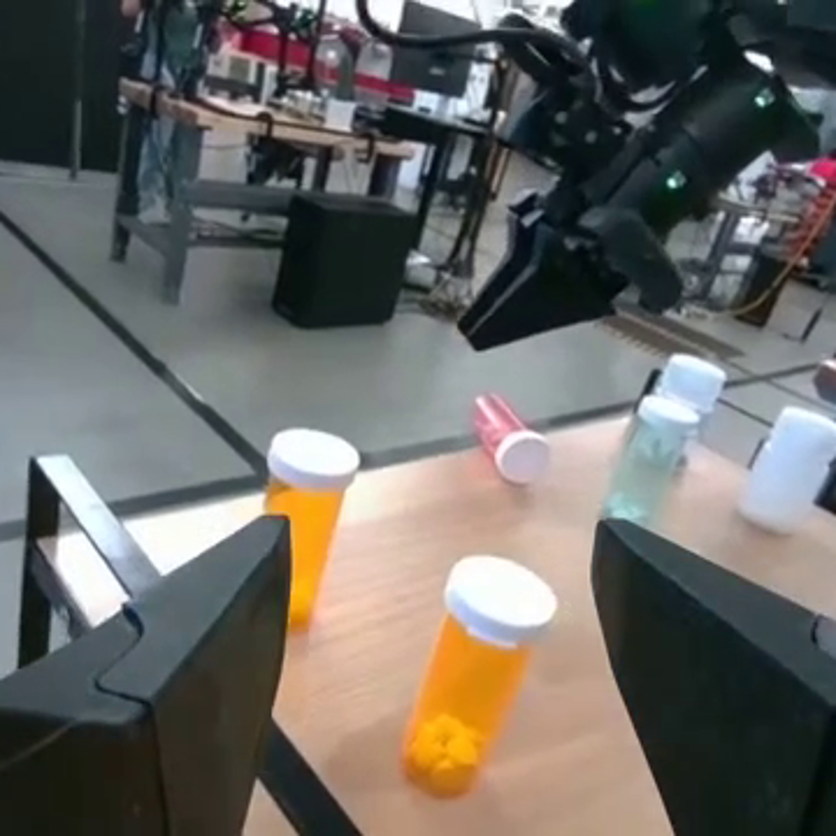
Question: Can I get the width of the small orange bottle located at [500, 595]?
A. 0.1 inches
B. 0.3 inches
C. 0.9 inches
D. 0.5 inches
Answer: C

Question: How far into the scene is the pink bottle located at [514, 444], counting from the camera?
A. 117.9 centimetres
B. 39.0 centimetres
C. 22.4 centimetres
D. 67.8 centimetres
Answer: B

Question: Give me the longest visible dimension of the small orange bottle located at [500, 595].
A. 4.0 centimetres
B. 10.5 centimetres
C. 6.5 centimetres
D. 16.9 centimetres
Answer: C

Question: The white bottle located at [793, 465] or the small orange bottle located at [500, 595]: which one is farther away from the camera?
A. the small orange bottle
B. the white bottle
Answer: B

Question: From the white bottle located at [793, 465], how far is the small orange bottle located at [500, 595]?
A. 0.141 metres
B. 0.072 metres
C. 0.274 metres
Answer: C

